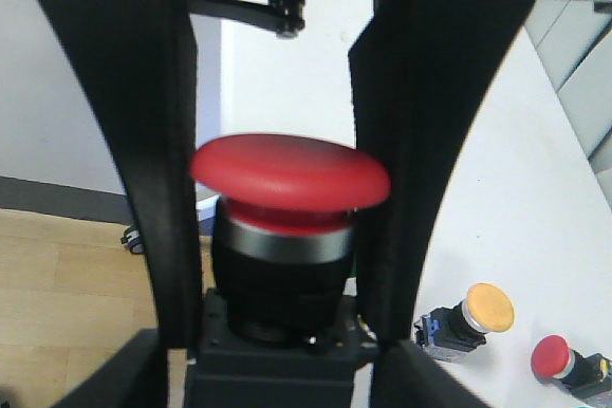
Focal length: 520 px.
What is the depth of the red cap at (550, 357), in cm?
45.7
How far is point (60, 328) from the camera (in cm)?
113.0
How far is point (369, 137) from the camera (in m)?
0.112
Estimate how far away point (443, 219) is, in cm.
51.5
